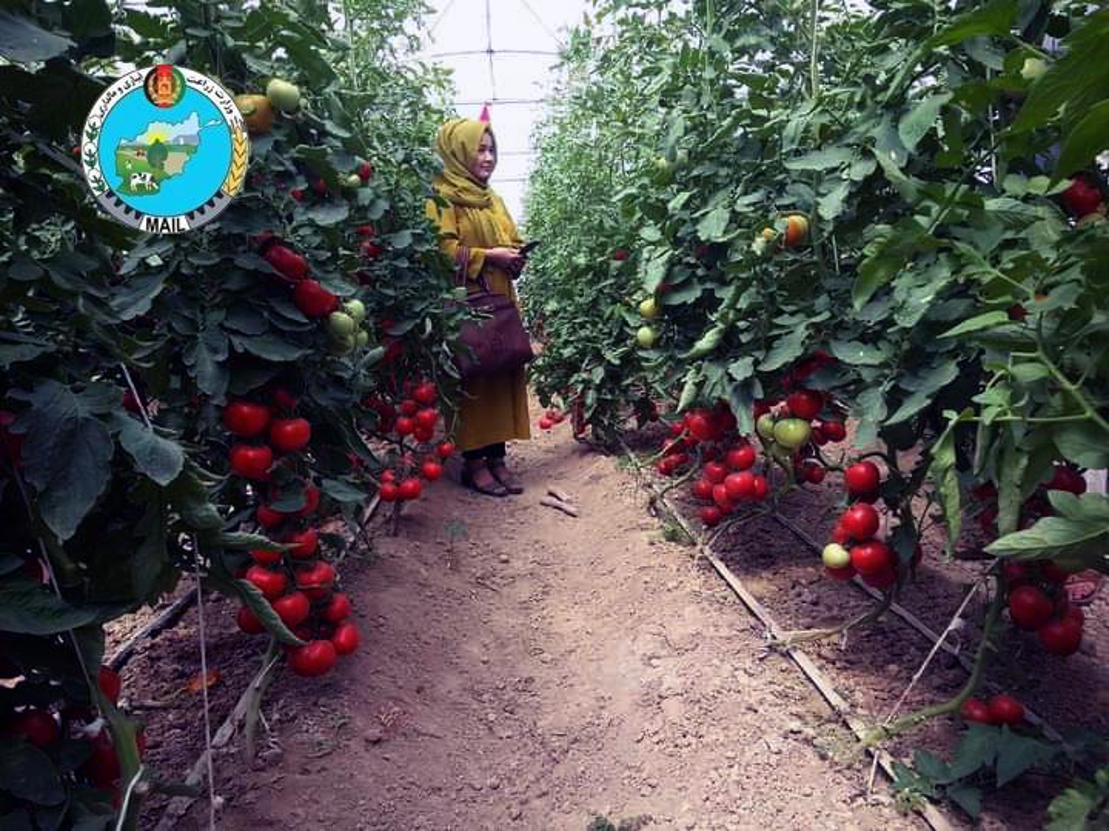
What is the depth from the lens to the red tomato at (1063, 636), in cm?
143.8
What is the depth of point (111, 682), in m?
1.035
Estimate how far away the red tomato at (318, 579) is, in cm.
169.2
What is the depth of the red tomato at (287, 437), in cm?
158.7
